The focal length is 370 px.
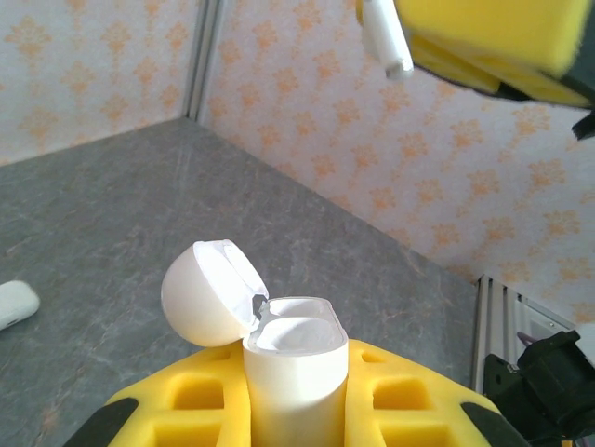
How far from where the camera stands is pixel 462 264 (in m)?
0.73

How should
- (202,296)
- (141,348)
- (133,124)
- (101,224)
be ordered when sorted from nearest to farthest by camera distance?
(202,296) → (141,348) → (101,224) → (133,124)

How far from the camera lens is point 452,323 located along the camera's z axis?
0.58m

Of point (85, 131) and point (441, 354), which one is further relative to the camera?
point (85, 131)

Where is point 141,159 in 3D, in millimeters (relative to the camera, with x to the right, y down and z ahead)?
(-265, -113, 638)

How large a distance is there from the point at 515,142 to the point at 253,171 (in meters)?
0.47

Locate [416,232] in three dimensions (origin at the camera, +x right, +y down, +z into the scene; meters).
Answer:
(0.251, 0.016, 0.745)

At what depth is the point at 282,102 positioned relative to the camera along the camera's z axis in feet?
2.49

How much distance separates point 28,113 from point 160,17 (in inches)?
11.13

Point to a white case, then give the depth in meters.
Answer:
(296,367), 0.063 meters

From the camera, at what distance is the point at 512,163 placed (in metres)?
0.61

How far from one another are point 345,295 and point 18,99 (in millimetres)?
551

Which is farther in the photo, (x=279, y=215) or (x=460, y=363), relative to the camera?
(x=279, y=215)

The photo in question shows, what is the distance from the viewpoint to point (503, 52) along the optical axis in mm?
77

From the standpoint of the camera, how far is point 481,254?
0.70m

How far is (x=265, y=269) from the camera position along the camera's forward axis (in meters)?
0.53

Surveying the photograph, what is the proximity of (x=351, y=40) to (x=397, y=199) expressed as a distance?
30.9 centimetres

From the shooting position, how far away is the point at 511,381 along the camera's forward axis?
1.610 ft
